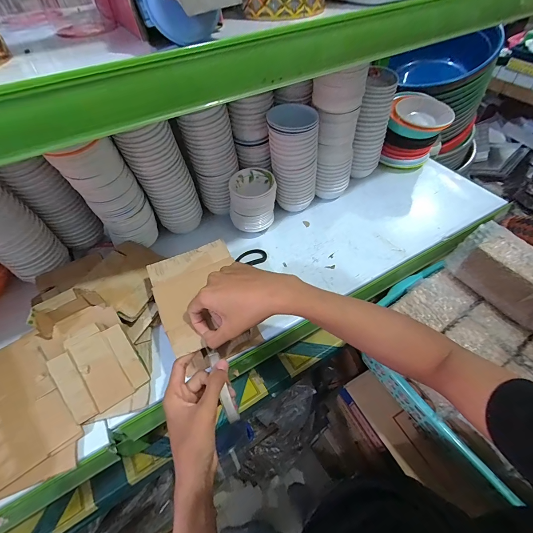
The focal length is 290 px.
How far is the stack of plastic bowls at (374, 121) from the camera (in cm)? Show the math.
Edge pixels: (385, 67), (360, 178)
Physical size ≈ 25.4 cm
Size in the image = √((385 - 360)² + (178 - 67)²) = 114 px
Distance from the camera = focal length × physical size / size in the image = 290 × 25.4 / 114 = 64.6 cm
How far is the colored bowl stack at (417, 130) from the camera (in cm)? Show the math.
Edge pixels: (423, 93), (406, 169)
Physical size ≈ 19.1 cm
Size in the image = √((423 - 406)² + (169 - 93)²) = 78 px
Distance from the camera = focal length × physical size / size in the image = 290 × 19.1 / 78 = 71.0 cm
